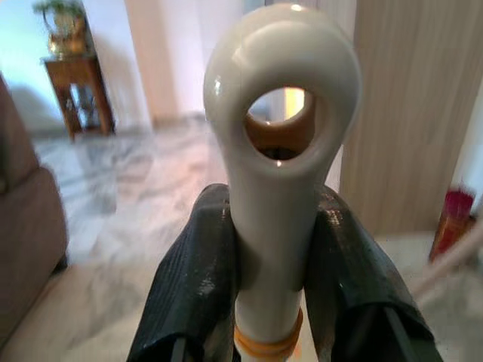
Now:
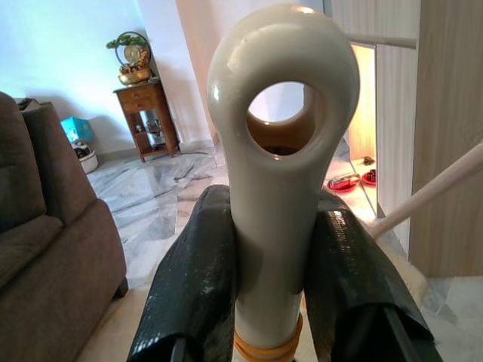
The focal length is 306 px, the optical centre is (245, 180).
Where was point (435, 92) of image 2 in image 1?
[364, 85]
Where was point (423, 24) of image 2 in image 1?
[357, 27]
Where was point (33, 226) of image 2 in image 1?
out of view
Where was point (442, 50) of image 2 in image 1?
[370, 51]
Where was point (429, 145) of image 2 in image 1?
[356, 129]
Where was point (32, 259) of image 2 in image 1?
out of view
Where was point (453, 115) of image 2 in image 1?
[375, 105]
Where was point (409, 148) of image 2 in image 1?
hidden
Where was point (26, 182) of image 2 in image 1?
out of view
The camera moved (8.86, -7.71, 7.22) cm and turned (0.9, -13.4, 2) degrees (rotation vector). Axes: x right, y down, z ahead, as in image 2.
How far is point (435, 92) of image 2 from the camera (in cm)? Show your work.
Same point in image 1: (364, 85)
Lens distortion: small
Without the rotation = (364, 85) rotated by (-0.9, 13.4, -2) degrees = (452, 72)
Disparity in y = 72 − 92 = -20 px
Pixels from centre = 72 − 180 = -108 px
Depth = (focal length × move down − pixels from centre × move ahead) ÷ disparity = (306 × (-7.71) − (-108) × 7.22) ÷ (-20) = (-2359.26 − (-779.76)) ÷ (-20) = -1579.5 ÷ (-20) = 79.0 cm
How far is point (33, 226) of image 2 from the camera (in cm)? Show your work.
Same point in image 1: out of view, so can't triangulate
Depth ≈ 83.1 cm
